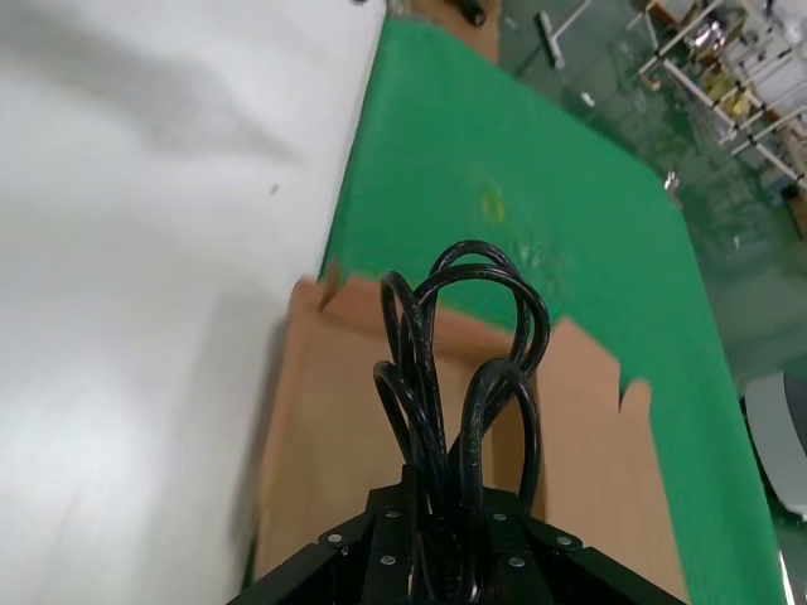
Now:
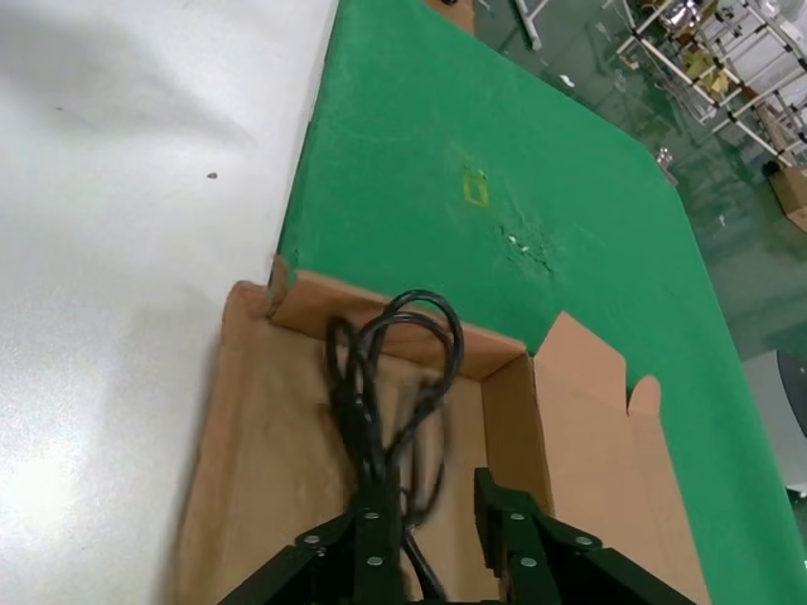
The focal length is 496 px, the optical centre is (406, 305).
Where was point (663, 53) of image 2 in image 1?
[686, 74]
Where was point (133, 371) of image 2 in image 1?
[214, 345]
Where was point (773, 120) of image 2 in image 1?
[795, 144]
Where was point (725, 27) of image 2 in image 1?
[749, 50]
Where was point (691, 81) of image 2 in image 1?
[712, 103]
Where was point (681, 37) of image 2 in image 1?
[704, 58]
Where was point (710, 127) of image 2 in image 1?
[729, 150]
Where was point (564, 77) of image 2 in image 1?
[585, 95]
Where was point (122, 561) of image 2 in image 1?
[208, 488]
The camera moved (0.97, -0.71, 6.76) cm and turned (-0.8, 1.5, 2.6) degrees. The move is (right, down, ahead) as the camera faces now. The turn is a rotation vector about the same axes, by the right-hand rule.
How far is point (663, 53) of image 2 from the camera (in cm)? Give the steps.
Match in image 1: (686, 74)
Lens distortion: small
Corrected for the turn = (686, 74) rotated by (0.8, -1.5, -2.6) degrees = (660, 57)
Disparity in y = 57 − 53 = 4 px, too small to triangulate
Depth ≈ 376.8 cm
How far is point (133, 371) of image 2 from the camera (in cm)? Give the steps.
Match in image 1: (214, 345)
Lens distortion: small
Corrected for the turn = (214, 345) rotated by (0.8, -1.5, -2.6) degrees = (201, 347)
Disparity in x = 201 − 133 = 68 px
Pixels from centre = 201 − 406 = -205 px
Depth = (focal length × move right − pixels from centre × move ahead) ÷ disparity = (496 × 0.97 − (-205) × 6.76) ÷ 68 = (481.12 − (-1385.8)) ÷ 68 = 1866.92 ÷ 68 = 27.5 cm
